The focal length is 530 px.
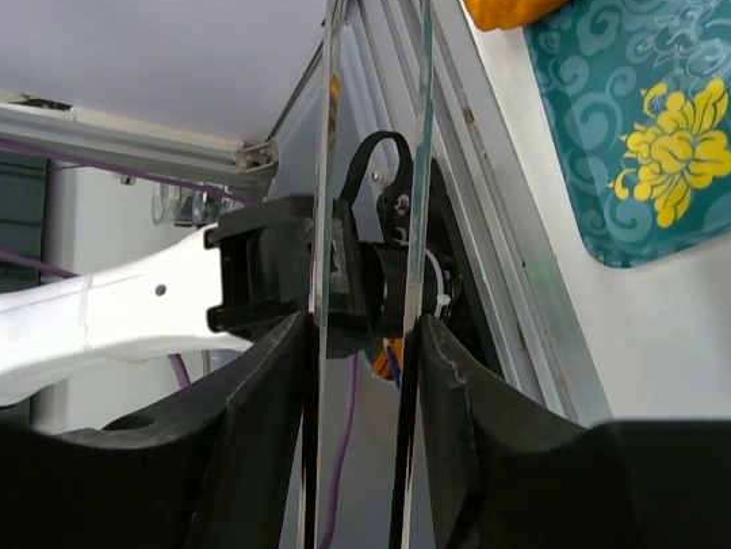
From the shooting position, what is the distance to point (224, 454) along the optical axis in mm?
72

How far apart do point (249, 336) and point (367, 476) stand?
210 millimetres

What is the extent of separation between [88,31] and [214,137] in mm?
175

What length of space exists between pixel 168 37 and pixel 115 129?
12.3cm

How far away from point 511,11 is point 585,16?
4.1 centimetres

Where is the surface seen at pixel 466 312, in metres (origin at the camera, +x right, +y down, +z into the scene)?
(0.065, 0.024, 0.340)

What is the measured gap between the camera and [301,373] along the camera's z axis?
0.130m

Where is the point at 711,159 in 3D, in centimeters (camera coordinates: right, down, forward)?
(14.8, -4.9, 21.8)

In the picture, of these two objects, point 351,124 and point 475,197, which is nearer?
point 475,197

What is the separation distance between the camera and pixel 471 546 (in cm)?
6.6

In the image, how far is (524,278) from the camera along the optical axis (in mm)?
324

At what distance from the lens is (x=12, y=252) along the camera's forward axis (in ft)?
6.454

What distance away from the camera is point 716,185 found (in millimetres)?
216

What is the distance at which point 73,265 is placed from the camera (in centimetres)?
209.1

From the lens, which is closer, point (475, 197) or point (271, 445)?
point (271, 445)

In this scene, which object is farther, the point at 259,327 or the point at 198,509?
the point at 259,327

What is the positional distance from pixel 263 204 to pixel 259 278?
4.2 centimetres

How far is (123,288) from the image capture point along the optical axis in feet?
0.987

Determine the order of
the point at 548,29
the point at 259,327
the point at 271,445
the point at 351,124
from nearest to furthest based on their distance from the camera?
1. the point at 271,445
2. the point at 259,327
3. the point at 548,29
4. the point at 351,124

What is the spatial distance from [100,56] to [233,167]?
6.94 inches

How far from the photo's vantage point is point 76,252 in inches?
83.16

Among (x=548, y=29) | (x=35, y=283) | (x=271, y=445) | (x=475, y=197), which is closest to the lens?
(x=271, y=445)

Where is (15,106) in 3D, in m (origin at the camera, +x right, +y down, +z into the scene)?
(-0.347, -0.167, 0.534)
